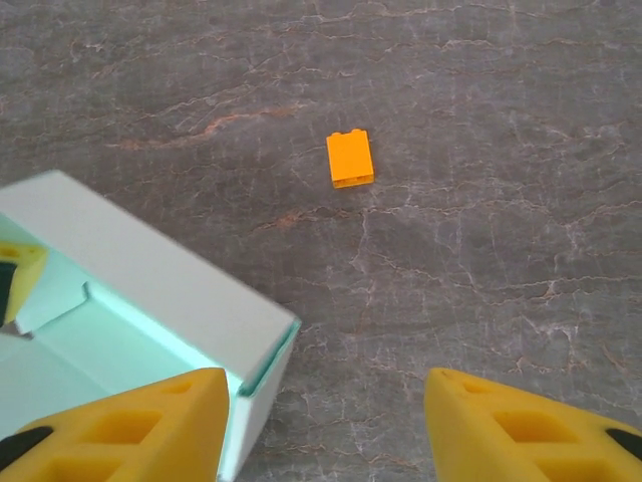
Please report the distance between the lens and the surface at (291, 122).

0.334 metres

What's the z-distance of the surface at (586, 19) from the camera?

0.325 metres

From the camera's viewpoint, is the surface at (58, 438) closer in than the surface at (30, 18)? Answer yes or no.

yes

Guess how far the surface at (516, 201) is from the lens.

0.290 metres

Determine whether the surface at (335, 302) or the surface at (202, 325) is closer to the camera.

the surface at (202, 325)

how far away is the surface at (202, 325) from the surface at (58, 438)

0.091 metres

